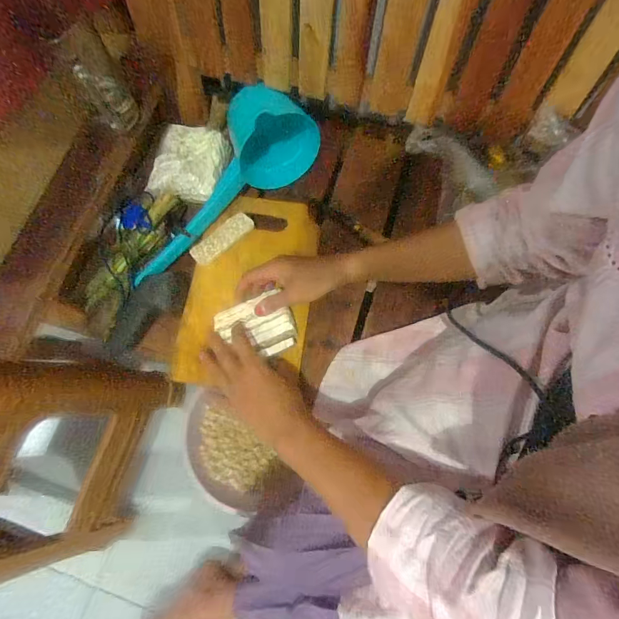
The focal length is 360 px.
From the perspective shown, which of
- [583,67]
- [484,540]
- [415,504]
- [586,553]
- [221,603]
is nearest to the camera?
[586,553]

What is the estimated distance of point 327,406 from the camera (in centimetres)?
48.3

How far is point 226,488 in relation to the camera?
0.773 meters

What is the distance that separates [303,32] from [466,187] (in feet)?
0.951

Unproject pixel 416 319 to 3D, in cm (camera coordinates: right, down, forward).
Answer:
(15.4, 1.4, 52.3)

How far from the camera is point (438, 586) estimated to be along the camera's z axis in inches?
9.15

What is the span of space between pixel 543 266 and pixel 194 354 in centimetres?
43.2

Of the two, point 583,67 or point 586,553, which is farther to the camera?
point 583,67

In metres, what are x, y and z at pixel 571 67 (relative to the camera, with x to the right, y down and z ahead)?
(0.280, -0.258, 0.386)

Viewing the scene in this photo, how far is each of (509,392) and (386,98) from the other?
0.401 meters

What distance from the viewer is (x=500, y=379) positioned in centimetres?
35.7

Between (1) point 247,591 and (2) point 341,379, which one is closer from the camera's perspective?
(2) point 341,379

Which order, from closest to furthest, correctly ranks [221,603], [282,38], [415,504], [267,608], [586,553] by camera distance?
[586,553], [415,504], [282,38], [267,608], [221,603]

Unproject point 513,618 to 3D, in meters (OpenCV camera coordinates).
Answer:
(0.119, 0.180, 0.212)

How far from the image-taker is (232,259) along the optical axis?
21.10 inches

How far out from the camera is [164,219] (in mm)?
545

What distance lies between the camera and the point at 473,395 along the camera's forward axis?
36.6 cm

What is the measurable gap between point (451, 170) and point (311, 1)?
266 mm

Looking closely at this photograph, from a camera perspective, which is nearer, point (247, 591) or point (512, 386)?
point (512, 386)

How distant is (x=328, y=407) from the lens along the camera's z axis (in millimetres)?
482

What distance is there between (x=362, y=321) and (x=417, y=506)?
284 millimetres

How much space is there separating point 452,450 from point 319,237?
34.0cm

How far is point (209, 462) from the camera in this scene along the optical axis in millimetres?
779
